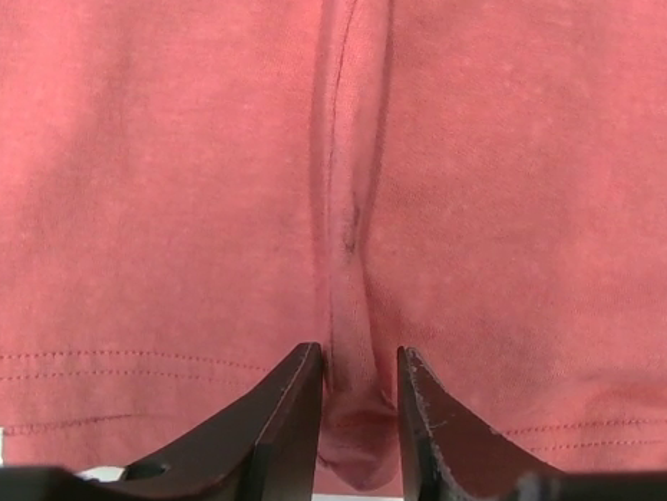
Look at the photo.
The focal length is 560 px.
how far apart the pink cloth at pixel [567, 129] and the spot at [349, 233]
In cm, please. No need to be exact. Around 7 centimeters
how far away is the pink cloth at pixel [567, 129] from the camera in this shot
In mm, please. Around 155 millimeters
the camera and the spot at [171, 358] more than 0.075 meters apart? Yes
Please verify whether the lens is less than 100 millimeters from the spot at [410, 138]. No
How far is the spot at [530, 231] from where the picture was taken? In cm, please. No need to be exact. Around 16 centimeters
